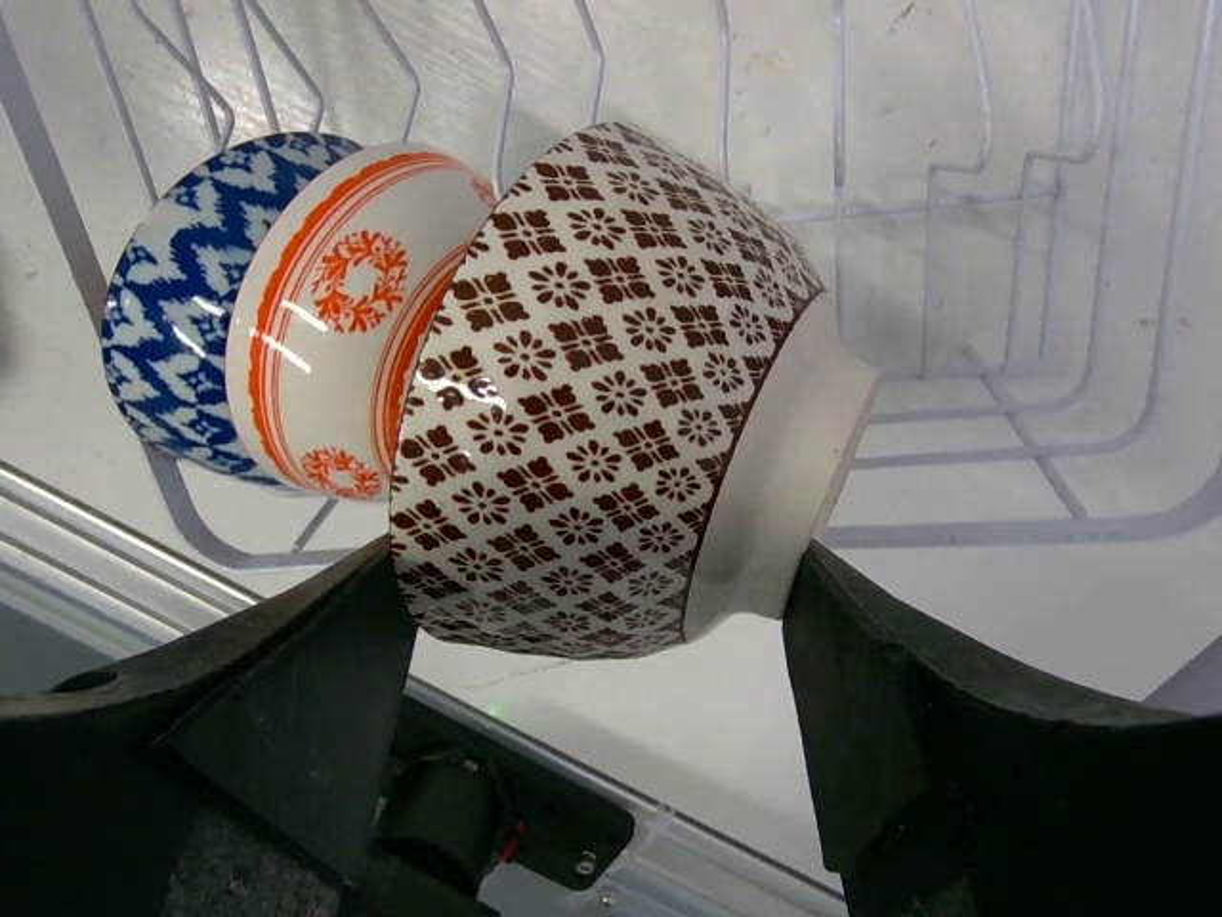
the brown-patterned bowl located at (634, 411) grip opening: 7.0 centimetres.
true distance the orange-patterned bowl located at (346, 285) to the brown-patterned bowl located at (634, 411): 10.8 centimetres.
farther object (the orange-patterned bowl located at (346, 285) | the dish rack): The dish rack.
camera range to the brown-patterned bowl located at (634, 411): 11.2 centimetres.
